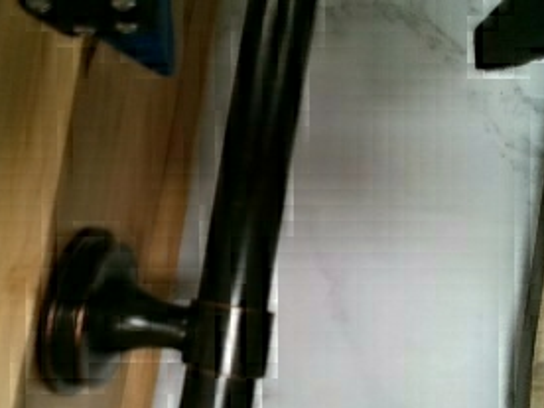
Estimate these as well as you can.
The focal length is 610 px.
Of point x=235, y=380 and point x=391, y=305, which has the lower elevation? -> point x=391, y=305
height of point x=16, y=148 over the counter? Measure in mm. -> 133 millimeters
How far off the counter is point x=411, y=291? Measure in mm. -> 0 millimeters
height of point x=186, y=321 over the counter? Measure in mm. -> 91 millimeters
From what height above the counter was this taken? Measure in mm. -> 260 millimeters
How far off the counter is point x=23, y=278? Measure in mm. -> 133 millimeters
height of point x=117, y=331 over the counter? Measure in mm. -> 101 millimeters
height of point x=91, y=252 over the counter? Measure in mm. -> 104 millimeters
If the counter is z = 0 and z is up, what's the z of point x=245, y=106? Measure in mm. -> 91 millimeters
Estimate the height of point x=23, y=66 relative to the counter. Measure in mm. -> 133 millimeters
